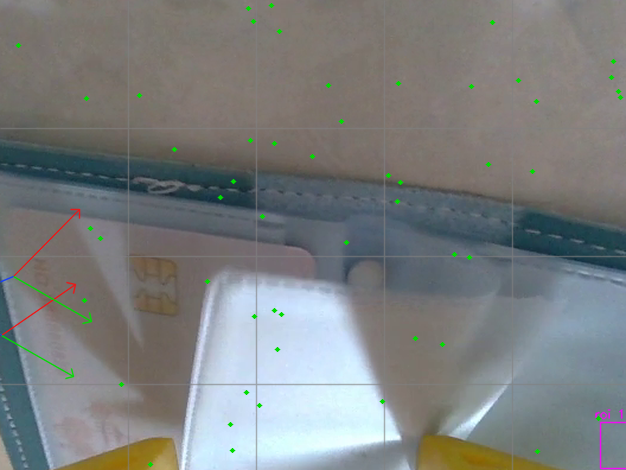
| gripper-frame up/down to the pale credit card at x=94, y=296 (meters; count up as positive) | +0.029 |
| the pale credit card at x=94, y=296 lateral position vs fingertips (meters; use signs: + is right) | -0.041 |
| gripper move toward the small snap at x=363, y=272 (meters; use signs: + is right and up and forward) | [+0.011, +0.039, +0.005] |
